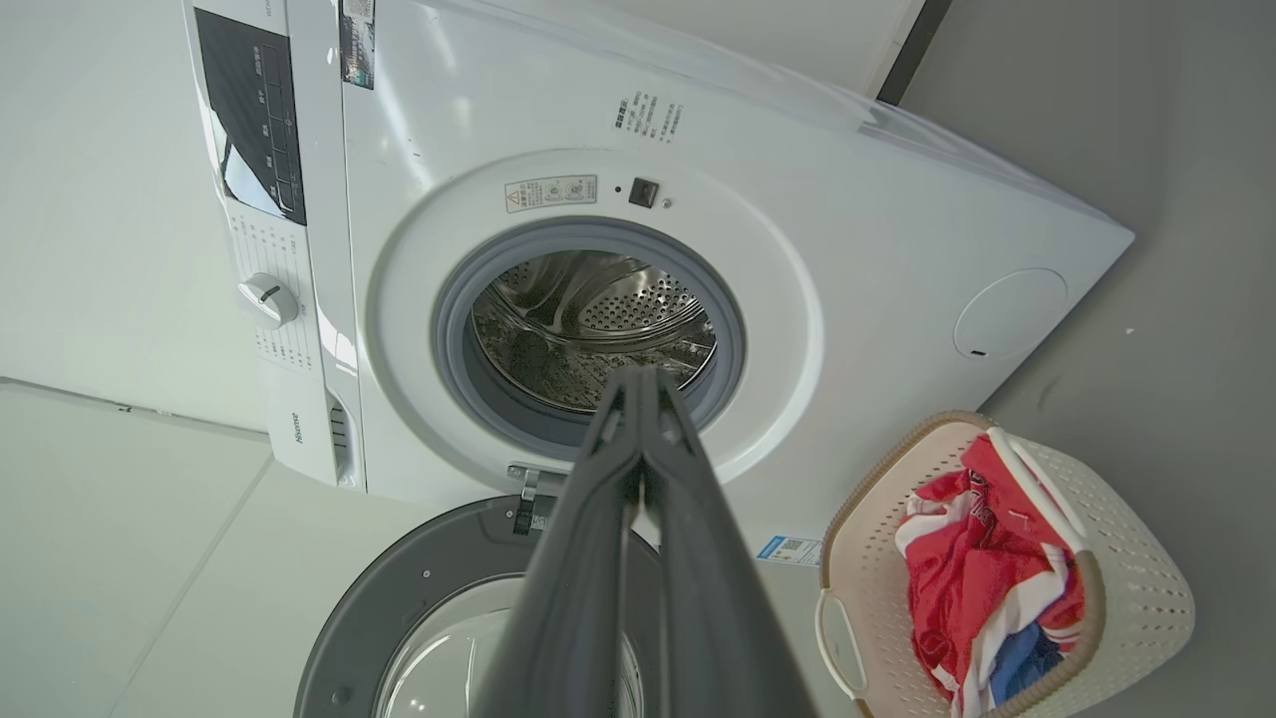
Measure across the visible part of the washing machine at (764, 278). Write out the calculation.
True size ≈ 87.4 cm
Endpoints: (260, 363), (1112, 221)
Apparent size = √((1112 - 260)² + (363 - 221)²) = 864 px
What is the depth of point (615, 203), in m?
0.432
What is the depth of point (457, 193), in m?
0.420
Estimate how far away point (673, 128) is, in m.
0.372
